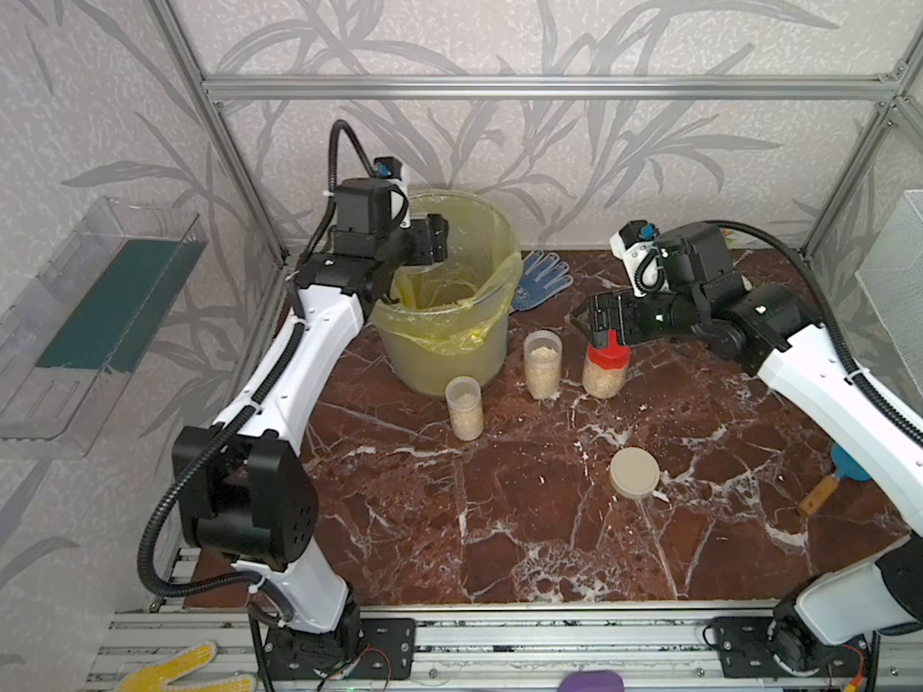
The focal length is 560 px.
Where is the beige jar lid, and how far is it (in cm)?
(634, 472), 89.6 cm
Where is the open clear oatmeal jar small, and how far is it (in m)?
(466, 406), 0.874 m
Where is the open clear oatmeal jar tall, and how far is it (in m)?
(542, 348), 0.979 m
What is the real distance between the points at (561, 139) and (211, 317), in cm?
73.1
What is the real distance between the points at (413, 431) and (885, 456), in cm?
70.8
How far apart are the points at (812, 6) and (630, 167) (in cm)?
39.3
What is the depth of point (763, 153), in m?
1.100
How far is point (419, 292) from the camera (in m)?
1.047
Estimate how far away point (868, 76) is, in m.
0.968
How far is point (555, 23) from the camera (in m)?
0.904
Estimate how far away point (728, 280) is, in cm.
57.3
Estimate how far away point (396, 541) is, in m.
0.846
